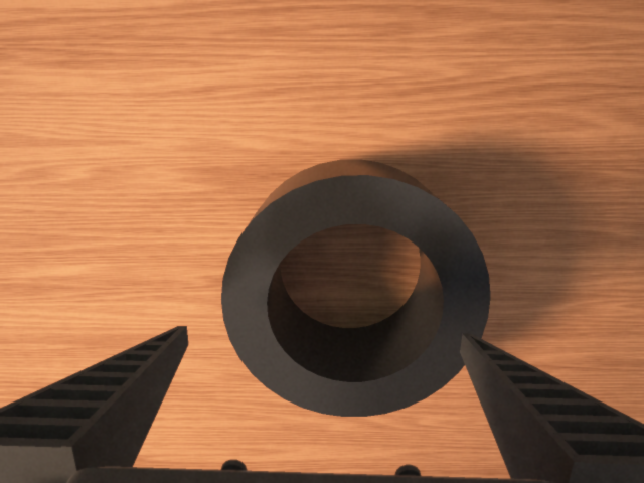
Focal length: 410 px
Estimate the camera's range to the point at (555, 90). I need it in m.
0.190 m
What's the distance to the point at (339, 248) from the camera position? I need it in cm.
21.8 cm
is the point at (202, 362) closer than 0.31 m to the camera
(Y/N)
Y
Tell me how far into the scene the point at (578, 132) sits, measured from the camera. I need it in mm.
196 mm
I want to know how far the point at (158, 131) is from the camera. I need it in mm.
200 mm
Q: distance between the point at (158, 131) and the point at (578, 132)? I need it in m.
0.204 m
